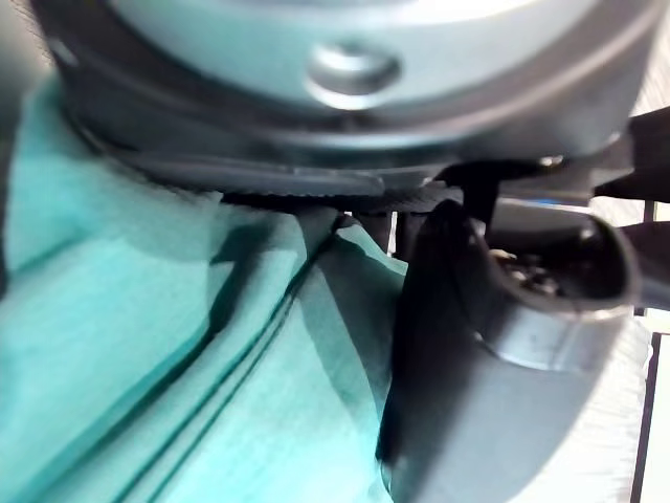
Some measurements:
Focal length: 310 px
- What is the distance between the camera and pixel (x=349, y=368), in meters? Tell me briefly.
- The depth of pixel (x=349, y=368) is 0.075m.
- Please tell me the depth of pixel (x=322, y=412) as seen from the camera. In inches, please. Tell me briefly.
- From the lens, pixel (x=322, y=412) is about 2.8in away.
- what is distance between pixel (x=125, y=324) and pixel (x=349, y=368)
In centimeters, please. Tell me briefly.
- The distance of pixel (x=125, y=324) from pixel (x=349, y=368) is about 4.8cm.
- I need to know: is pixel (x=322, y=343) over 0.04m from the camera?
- yes
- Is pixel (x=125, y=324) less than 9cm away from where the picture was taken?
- yes
